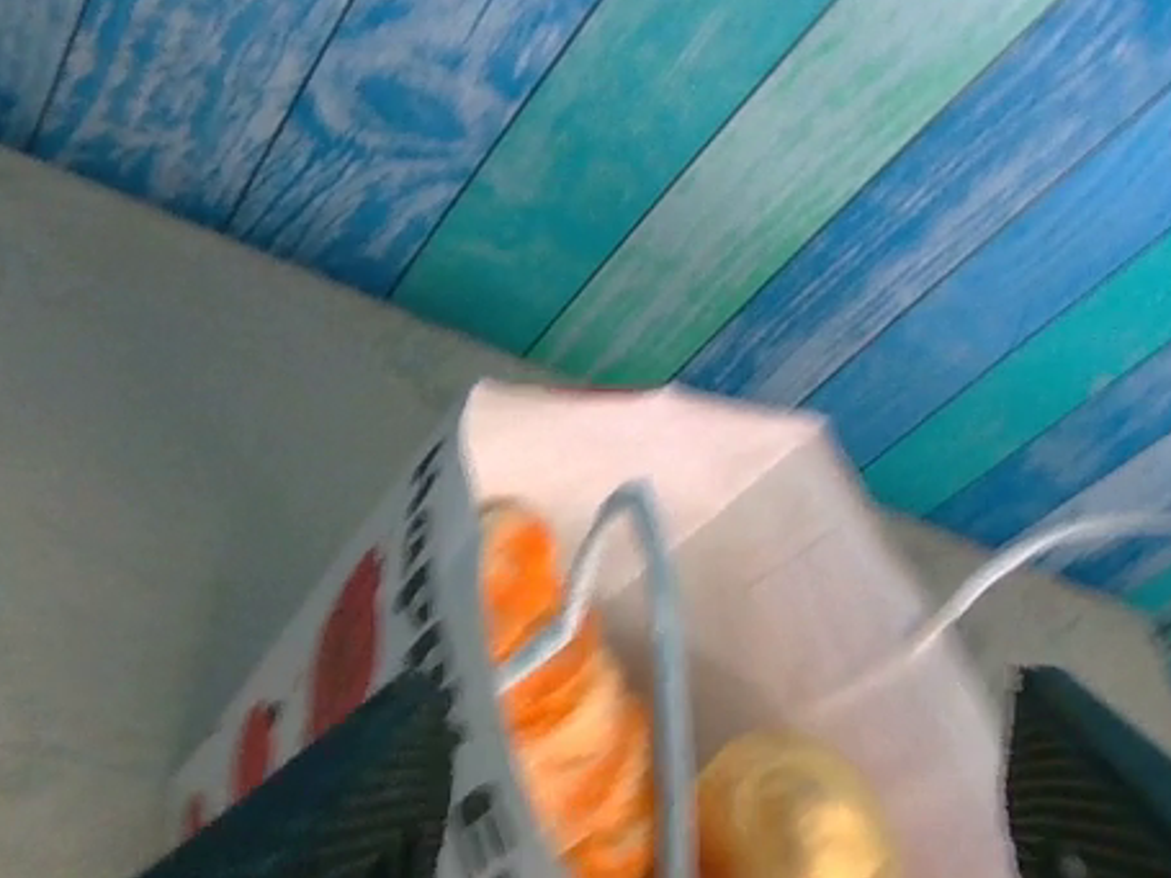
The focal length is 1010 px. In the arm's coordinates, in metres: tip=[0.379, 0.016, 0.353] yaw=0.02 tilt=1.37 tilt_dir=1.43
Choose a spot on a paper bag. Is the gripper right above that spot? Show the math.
Paper bag: pixel (799, 598)
Where the gripper would land: below the picture
Offset right in the picture ≈ 0.116 m
Offset up in the picture ≈ 0.129 m
Picture right, in the arm's axes = (cos(yaw), sin(yaw)) = (cos(0.02), sin(0.02)) = (1.000, 0.020)
Picture up, in the arm's axes = (-sin(yaw), cos(yaw)) = (-0.020, 1.000)
Move = offset right × picture right + offset up × picture up = 0.116 × (1.000, 0.020) + 0.129 × (-0.020, 1.000) = (0.113, 0.131) m
New position = tip + move = (0.379, 0.016) + (0.113, 0.131) = (0.492, 0.147) m
Distance to move = √(0.113² + 0.131²) = 0.173 m
Lined up (within 0.02 m)? 0.173 ≥ 0.02, so no
